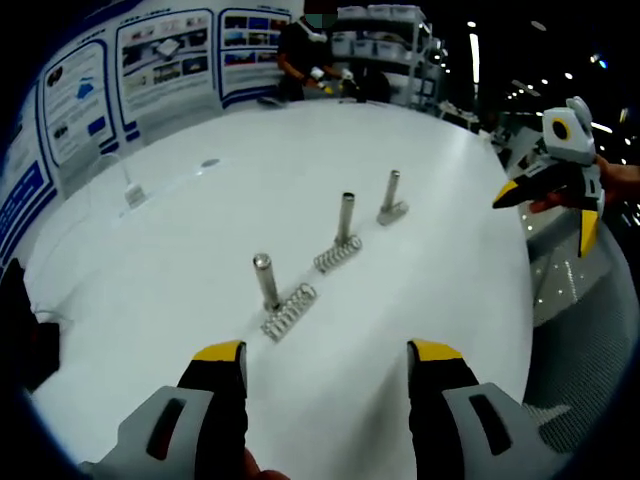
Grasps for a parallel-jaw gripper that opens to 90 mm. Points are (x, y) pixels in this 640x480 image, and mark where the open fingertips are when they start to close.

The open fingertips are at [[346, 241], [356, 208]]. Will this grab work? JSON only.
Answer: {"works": true}

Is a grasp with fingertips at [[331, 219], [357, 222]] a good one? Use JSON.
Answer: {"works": true}

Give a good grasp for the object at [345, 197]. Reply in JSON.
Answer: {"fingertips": [[324, 217], [365, 226]]}

